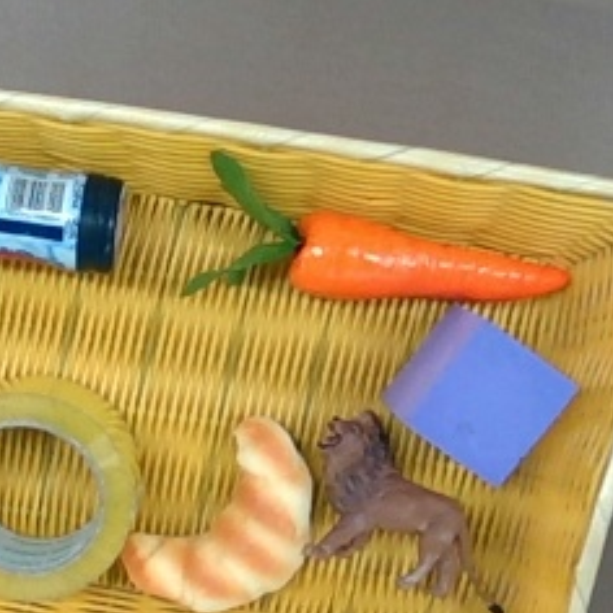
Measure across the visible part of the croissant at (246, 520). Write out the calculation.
Real span ≈ 10.1 cm
Opposite edges: (170, 599), (302, 463)
Apparent span = √((302 − 170)² + (599 − 463)²) = 190 px
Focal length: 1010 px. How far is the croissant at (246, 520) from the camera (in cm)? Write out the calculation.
Depth = focal length × real span ÷ apparent span = 1010 × 10.1 ÷ 190 = 53.7 cm
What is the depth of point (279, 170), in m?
0.47
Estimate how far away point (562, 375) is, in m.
0.48
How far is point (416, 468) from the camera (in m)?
0.54
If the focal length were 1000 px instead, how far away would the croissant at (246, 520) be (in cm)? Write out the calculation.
Depth = focal length × real span ÷ apparent span = 1000 × 10.1 ÷ 190 = 53.2 cm
